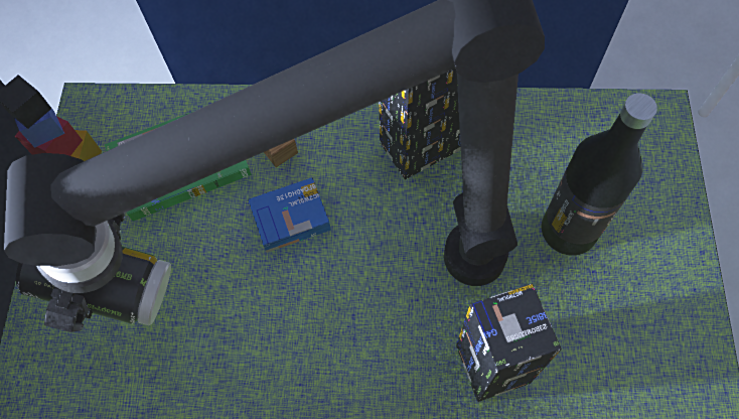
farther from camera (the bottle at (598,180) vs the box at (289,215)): The box
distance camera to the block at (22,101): 84.6 cm
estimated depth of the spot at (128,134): 103.6 cm
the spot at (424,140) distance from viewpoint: 92.1 cm
